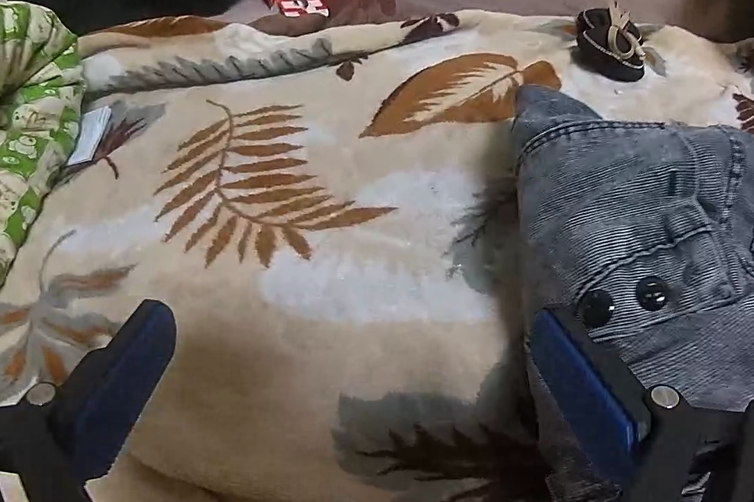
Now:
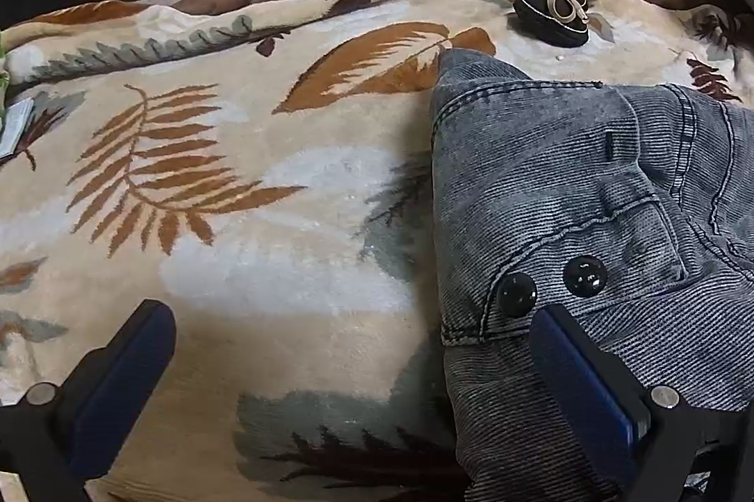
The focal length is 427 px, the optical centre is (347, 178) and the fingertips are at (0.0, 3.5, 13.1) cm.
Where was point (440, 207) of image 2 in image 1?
[527, 231]
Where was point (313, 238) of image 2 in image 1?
[404, 255]
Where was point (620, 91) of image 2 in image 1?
[681, 132]
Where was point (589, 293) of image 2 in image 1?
[655, 307]
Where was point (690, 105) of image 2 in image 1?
[738, 145]
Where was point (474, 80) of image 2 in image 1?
[555, 118]
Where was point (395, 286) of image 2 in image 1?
[481, 300]
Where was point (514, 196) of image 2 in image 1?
[595, 224]
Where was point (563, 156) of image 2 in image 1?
[635, 191]
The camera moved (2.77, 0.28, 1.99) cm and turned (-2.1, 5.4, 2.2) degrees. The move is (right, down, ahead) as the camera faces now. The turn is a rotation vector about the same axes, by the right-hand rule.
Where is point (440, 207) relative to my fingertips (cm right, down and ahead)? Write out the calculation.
In image 1: (527, 231)
Lens distortion: too large to triangulate
Depth ≈ 17.3 cm
Right of the camera = (x - centre x) × depth / focal length = (440 - 347) × 17.3 / 427 = 3.8 cm
Down from the camera = (y - centre y) × depth / focal length = (207 - 178) × 17.3 / 427 = 1.2 cm
Offset = (right, down, depth) - fingertips = (3.8, 1.2, 17.3) - (0.0, 3.5, 13.1) = (3.8, -2.3, 4.2) cm
If I closed now, would that point be between the fingertips? no
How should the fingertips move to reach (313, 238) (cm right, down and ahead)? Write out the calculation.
In image 1: (404, 255)
Lens distortion: small
With the camera's turn undone = (404, 255) rotated by (2.1, -5.4, -2.2) degrees = (366, 237)
Parallax in x = 366 - 313 = 53 px
Pixels from centre = 366 - 347 = 19 px
Depth = (focal length × move right - pixels from centre × move ahead) / parallax = (427 × 2.77 - 19 × 1.99) / 53 = (1182.79 - 37.81) / 53 = 1144.98 / 53 = 21.6 cm
Right of the camera = (x - centre x) × depth / focal length = (313 - 347) × 21.6 / 427 = -1.7 cm
Down from the camera = (y - centre y) × depth / focal length = (238 - 178) × 21.6 / 427 = 3.0 cm
Offset = (right, down, depth) - fingertips = (-1.7, 3.0, 21.6) - (0.0, 3.5, 13.1) = (-1.7, -0.5, 8.5) cm
If I closed now, would that point be between the fingertips? no
